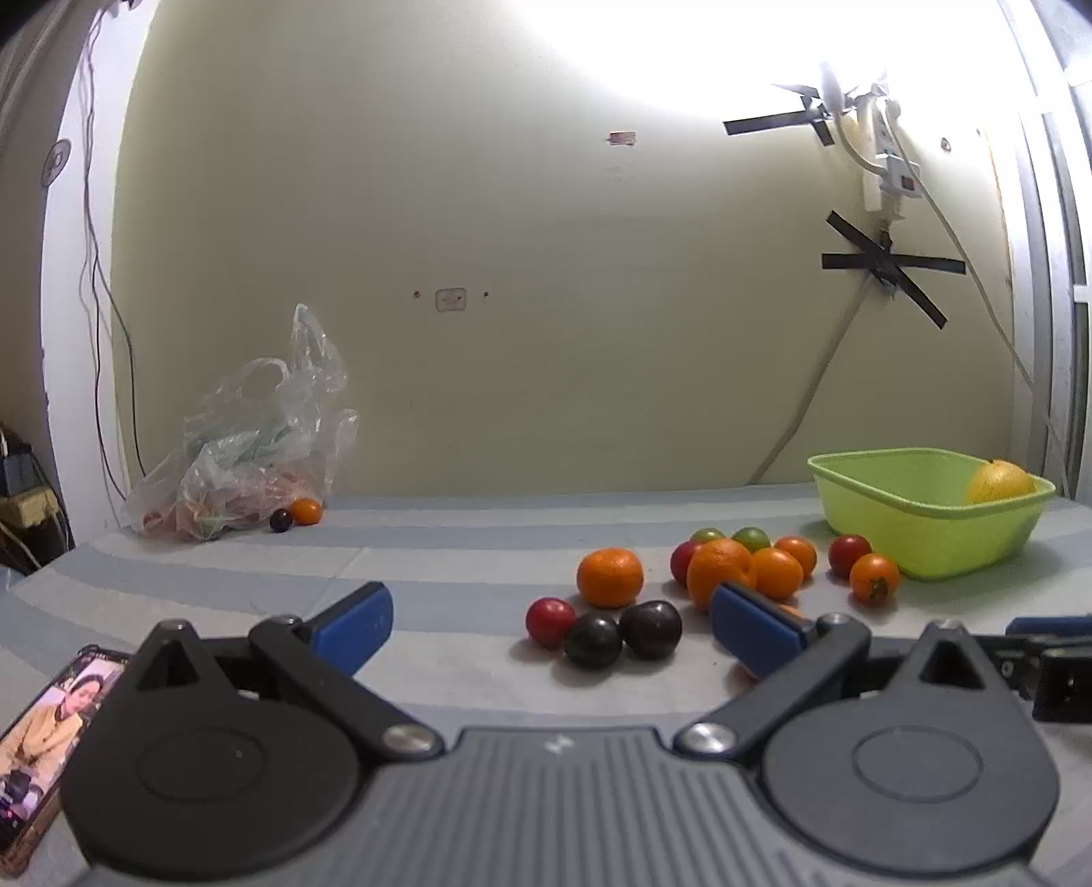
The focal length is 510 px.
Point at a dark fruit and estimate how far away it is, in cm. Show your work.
Pixel: (650, 626)
Edges: (623, 638), (682, 623)
Size in pixels = sqrt((682 - 623)**2 + (638 - 623)**2) = 61 px
Physical size ~ 3.0 cm
Distance = focal length * physical size / size in pixels = 510 * 3.0 / 61 = 25.1 cm
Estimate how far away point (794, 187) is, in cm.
47.4
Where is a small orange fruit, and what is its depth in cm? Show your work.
Pixel: (608, 574)
Edges: (576, 578), (643, 578)
Size in pixels = 643 - 576 = 67 px
Physical size ~ 3.9 cm
Distance = focal length * physical size / size in pixels = 510 * 3.9 / 67 = 29.7 cm
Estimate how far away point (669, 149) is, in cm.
47.4
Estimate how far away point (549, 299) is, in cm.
52.4
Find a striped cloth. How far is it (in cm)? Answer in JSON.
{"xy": [464, 568], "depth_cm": 35.9}
